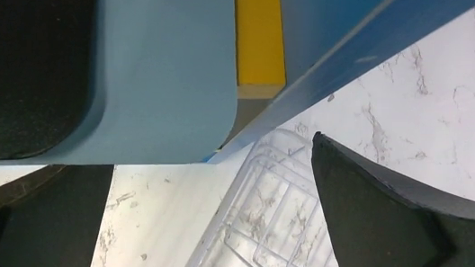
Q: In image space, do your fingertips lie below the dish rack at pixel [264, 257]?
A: no
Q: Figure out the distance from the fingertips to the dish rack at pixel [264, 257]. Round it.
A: 9 inches
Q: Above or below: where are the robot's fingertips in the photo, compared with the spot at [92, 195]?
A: above
